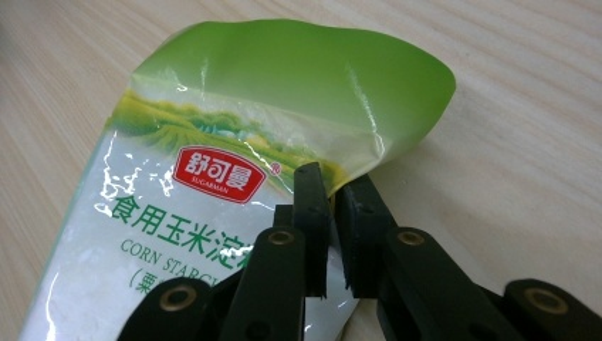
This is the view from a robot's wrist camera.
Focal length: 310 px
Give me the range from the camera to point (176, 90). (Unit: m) 0.132 m
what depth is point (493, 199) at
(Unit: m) 0.109 m
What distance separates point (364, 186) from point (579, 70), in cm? 9.1 cm
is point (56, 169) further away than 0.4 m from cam no
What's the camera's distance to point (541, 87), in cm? 11.0 cm
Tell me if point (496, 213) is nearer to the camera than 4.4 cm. no
